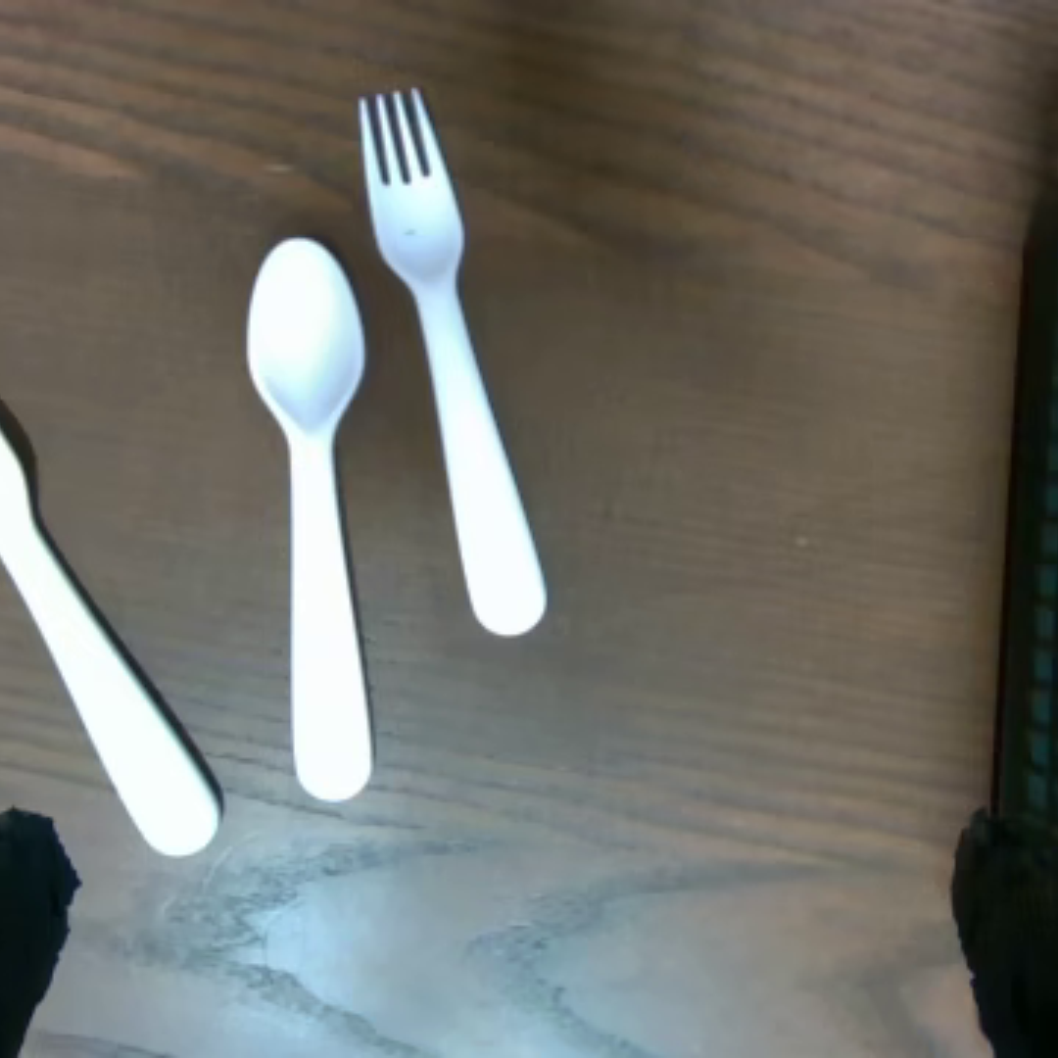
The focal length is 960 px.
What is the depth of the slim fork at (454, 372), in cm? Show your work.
Physical size ≈ 16.4 cm
Edges: (386, 99), (519, 632)
Apparent size = √((519 - 386)² + (632 - 99)²) = 549 px
Depth = focal length · physical size / apparent size = 960 · 16.4 / 549 = 28.7 cm
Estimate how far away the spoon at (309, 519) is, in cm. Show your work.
Physical size ≈ 16.1 cm
Edges: (303, 239), (315, 794)
Apparent size = √((315 - 303)² + (794 - 239)²) = 555 px
Depth = focal length · physical size / apparent size = 960 · 16.1 / 555 = 27.8 cm
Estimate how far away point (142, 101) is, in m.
0.280
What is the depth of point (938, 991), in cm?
29.4
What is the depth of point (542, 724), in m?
0.286
